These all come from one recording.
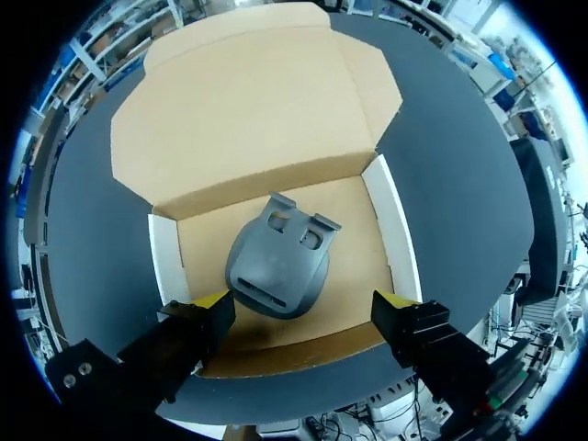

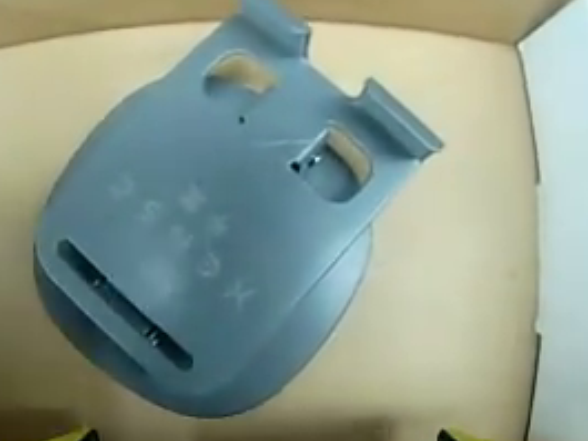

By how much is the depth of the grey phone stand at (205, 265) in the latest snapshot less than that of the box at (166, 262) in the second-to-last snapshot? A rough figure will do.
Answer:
0.03 m.
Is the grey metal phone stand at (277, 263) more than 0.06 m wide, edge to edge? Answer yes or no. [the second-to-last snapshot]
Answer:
Yes.
